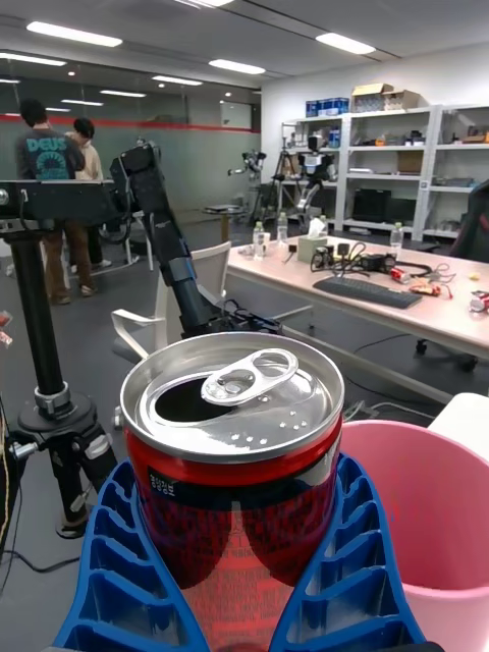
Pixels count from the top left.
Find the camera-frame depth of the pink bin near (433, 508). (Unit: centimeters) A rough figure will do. Somewhere near 36 cm.
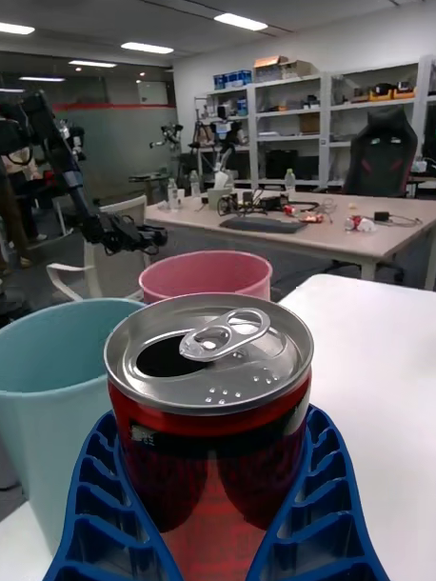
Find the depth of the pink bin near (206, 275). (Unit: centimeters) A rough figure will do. Somewhere near 54 cm.
